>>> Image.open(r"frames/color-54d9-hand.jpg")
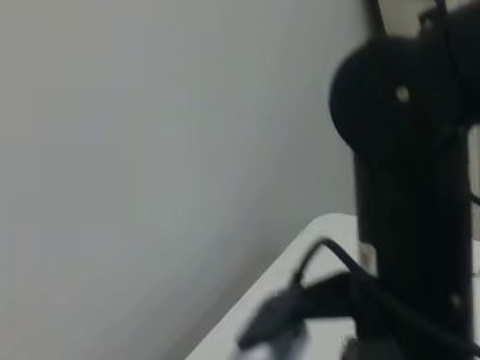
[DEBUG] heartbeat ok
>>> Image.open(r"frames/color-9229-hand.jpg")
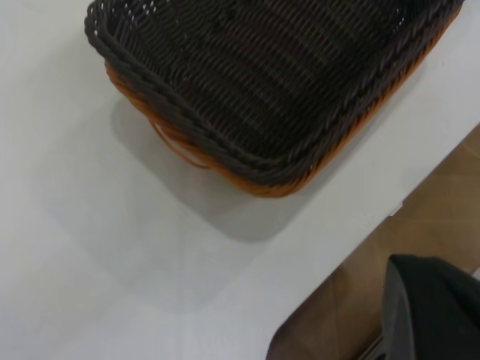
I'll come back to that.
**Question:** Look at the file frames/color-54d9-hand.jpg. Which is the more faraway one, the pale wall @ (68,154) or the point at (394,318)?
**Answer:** In terms of distance to the camera, between the pale wall @ (68,154) and the point at (394,318) the larger belongs to the pale wall @ (68,154).

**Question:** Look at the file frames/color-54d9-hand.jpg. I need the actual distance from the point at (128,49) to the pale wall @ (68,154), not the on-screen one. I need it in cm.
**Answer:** From the point at (128,49) to the pale wall @ (68,154) it is 14.2 centimetres.

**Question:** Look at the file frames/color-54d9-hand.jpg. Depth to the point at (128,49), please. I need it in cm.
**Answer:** Seen from the camera, the point at (128,49) lies at a depth of 95.6 centimetres.

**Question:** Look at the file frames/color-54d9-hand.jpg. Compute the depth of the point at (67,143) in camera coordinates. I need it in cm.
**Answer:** The point at (67,143) lies at roughly 89.7 centimetres from the camera.

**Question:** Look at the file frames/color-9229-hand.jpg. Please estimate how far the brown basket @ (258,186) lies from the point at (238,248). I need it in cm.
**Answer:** As the crow flies, the brown basket @ (258,186) to the point at (238,248) is 12.1 centimetres.

